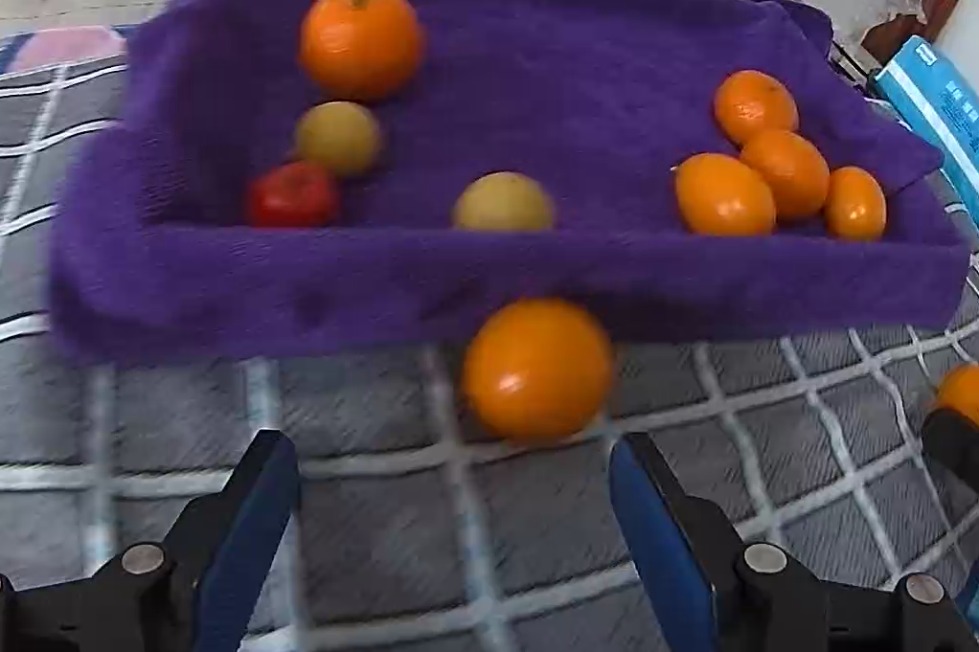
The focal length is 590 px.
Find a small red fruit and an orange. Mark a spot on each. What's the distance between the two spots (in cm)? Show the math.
Small red fruit: pixel (296, 193), depth ≈ 14.3 cm
Orange: pixel (540, 362), depth ≈ 12.4 cm
Difference in the image plane ≈ 7.0 cm
Depth difference = 14.3 - 12.4 = 1.9 cm
Straight-line distance = √(difference in the image plane² + depth difference²) = √(7.0² + 1.9²) = 7.3 cm
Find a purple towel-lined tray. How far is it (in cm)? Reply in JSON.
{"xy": [578, 73], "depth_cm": 24.4}
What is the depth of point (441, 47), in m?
0.23
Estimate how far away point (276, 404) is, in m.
0.13
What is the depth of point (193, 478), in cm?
11.5
